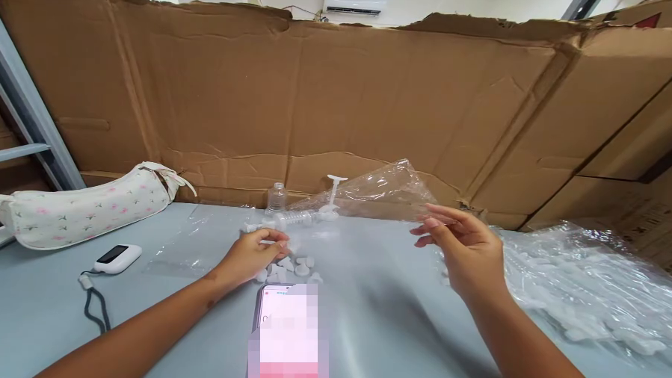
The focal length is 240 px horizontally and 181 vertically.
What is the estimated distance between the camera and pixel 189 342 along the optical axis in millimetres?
270

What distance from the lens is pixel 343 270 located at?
0.412 metres

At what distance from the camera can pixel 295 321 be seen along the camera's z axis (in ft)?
1.018

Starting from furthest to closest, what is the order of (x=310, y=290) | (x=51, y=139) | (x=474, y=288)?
(x=51, y=139)
(x=310, y=290)
(x=474, y=288)

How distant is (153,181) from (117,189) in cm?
6.4

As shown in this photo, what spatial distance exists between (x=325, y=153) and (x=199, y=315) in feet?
1.339

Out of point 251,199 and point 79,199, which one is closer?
point 79,199

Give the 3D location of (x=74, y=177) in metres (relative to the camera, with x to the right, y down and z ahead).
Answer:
(-0.560, -0.031, 0.401)

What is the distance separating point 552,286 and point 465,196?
23.6cm

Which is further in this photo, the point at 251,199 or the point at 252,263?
the point at 251,199

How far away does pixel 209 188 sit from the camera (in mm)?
493

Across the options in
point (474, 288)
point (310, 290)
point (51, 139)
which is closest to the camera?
point (474, 288)

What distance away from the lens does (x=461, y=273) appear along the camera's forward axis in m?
0.287

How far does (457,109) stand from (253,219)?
1.570ft

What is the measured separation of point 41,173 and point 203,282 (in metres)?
0.535

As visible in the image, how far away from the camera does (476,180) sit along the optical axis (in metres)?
0.572

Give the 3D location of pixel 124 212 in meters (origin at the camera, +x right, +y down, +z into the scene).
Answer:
(-0.371, 0.057, 0.351)

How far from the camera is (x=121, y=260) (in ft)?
0.977

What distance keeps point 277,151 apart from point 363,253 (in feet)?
1.032

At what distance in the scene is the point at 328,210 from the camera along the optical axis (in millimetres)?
528

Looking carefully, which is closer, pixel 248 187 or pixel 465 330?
pixel 465 330

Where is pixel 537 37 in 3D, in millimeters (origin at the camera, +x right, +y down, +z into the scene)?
(294, -304, 420)

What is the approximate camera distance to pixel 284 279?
35.0 centimetres
